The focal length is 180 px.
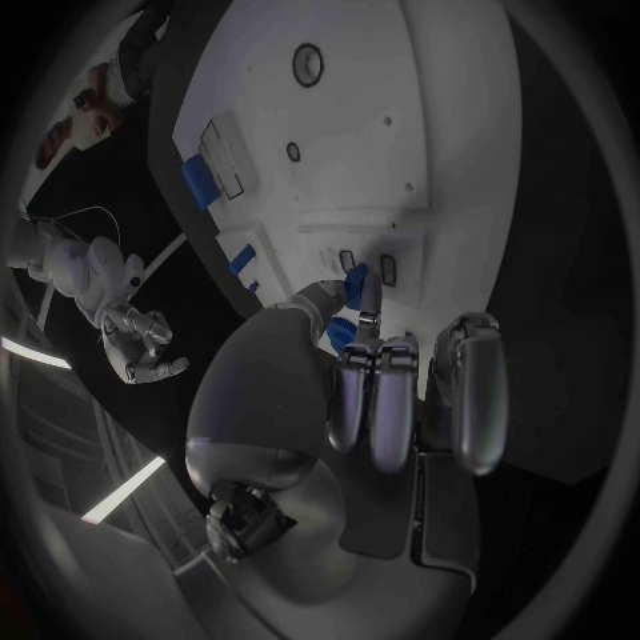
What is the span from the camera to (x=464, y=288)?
0.344 ft

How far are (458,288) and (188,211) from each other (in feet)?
1.734

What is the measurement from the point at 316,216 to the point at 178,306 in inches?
54.57

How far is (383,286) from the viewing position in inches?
5.66

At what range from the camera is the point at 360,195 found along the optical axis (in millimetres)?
106

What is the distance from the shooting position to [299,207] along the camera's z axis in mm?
143

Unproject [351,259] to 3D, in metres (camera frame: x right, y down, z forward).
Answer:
(0.024, -0.041, 0.147)

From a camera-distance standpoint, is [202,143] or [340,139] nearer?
[340,139]

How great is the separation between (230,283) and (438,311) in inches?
20.18

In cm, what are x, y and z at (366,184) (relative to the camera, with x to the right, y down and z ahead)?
(2.7, -6.8, 9.9)

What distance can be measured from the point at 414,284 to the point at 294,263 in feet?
0.475

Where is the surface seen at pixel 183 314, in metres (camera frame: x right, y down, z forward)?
(-1.007, -0.039, 1.090)

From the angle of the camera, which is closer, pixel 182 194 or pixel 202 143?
pixel 202 143

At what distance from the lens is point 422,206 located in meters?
0.086

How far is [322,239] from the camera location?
153 millimetres

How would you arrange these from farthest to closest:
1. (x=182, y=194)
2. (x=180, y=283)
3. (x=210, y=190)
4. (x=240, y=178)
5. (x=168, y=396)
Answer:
1. (x=180, y=283)
2. (x=168, y=396)
3. (x=182, y=194)
4. (x=210, y=190)
5. (x=240, y=178)

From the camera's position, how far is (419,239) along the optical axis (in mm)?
100

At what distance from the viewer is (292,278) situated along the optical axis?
243 millimetres

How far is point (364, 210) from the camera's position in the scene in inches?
4.72

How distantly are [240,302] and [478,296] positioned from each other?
1.879 feet

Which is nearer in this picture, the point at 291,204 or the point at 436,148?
the point at 436,148

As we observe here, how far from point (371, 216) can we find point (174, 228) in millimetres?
1523

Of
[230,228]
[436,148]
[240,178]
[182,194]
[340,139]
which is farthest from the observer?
[182,194]
